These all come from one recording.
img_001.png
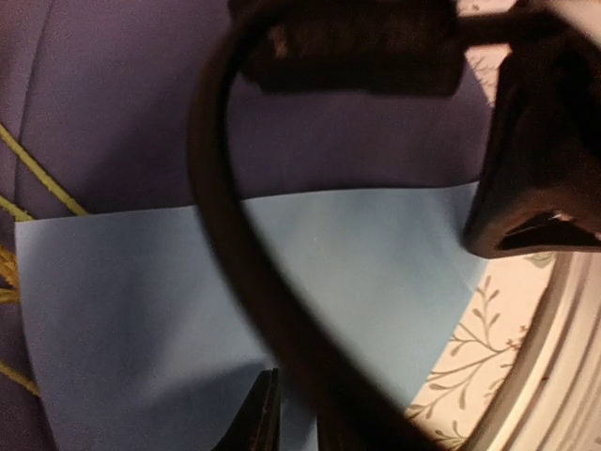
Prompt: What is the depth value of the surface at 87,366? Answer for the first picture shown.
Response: roughly 9.0 cm

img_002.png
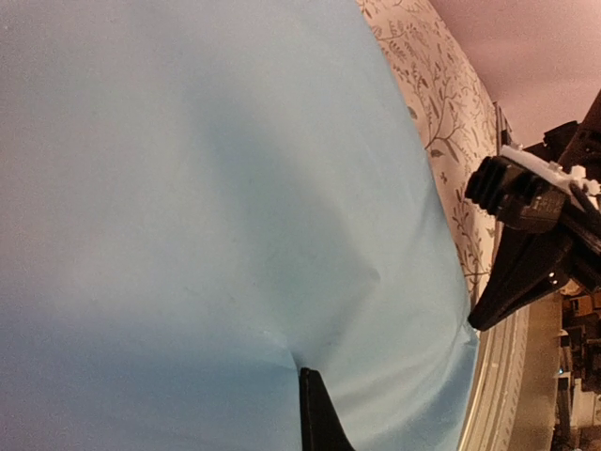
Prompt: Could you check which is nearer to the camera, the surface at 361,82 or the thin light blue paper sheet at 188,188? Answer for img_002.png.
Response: the thin light blue paper sheet at 188,188

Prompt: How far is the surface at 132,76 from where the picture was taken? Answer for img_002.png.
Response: roughly 7.9 cm

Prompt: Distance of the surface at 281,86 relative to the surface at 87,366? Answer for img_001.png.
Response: roughly 11.2 cm

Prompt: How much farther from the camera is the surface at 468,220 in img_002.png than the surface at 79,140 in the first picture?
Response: 10.2 cm

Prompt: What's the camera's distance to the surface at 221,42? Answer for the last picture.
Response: roughly 10.5 cm

